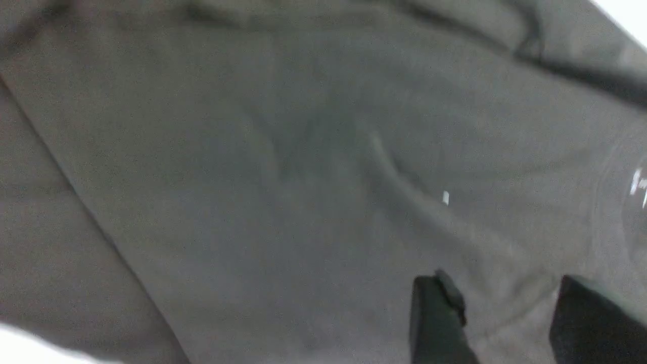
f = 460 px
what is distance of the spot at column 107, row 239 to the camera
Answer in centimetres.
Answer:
29.7
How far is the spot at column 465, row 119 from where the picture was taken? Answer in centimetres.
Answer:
33.7
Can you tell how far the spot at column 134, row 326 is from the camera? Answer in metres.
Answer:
0.287
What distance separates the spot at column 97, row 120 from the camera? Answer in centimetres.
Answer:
31.3
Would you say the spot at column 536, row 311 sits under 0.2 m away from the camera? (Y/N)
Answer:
N
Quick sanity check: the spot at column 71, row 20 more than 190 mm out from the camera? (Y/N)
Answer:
Y
